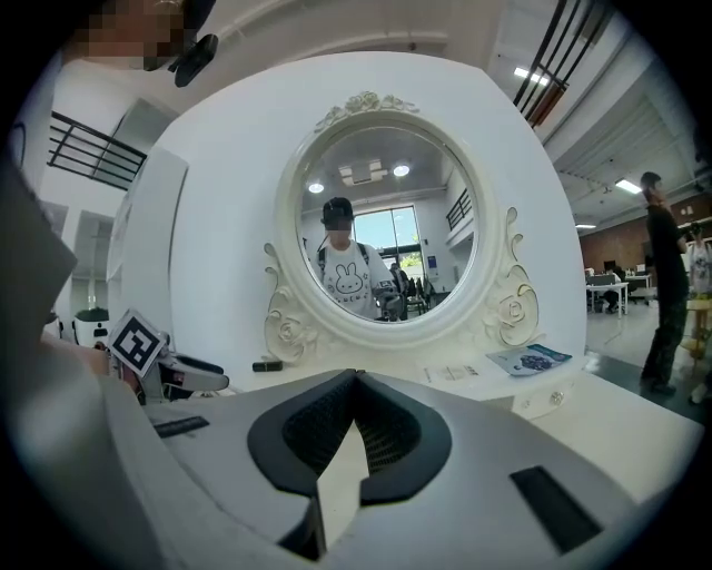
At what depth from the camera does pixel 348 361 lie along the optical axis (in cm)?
35.4

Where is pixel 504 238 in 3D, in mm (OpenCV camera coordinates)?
(316, -97, 282)

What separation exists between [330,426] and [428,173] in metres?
0.502

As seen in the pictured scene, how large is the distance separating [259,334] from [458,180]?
2.145ft

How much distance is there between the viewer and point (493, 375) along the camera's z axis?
0.218 metres

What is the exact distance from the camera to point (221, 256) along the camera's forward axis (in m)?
0.459

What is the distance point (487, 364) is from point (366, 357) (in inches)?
9.77

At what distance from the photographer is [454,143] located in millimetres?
306

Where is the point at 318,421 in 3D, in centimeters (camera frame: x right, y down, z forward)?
(-1.7, 6.4, 6.4)

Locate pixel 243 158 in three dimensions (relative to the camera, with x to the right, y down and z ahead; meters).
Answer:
(-0.416, -0.465, 0.463)

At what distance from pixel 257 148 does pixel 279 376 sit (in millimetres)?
726

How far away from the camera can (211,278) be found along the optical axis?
47.3 centimetres

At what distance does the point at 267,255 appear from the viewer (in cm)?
40.5

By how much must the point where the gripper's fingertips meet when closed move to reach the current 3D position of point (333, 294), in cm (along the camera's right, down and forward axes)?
(-4.6, -3.0, 28.2)

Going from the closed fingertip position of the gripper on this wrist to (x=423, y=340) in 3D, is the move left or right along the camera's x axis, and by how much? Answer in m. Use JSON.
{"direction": "right", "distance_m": 0.141}

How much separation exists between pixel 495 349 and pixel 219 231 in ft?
2.799

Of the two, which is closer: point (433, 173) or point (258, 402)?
point (258, 402)

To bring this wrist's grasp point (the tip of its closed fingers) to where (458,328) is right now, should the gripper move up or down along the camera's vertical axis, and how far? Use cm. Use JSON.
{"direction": "down", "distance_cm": 3.8}

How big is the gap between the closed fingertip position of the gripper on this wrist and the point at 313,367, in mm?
314

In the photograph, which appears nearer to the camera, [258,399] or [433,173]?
[258,399]

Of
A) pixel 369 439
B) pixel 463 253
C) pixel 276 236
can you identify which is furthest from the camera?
pixel 276 236

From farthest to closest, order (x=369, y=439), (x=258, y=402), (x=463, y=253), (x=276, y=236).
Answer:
(x=276, y=236)
(x=463, y=253)
(x=369, y=439)
(x=258, y=402)

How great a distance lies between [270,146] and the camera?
0.432 meters

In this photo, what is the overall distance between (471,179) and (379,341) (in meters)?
0.431

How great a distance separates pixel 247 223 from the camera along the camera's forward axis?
1.422 ft

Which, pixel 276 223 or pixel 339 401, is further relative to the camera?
pixel 276 223

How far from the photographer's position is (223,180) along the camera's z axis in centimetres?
48.4
